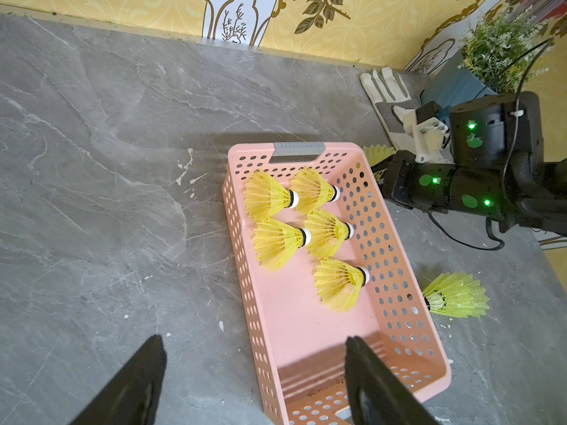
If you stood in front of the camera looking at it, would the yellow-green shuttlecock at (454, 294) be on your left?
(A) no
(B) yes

B

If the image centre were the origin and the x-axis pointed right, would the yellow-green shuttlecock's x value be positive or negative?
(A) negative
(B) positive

B

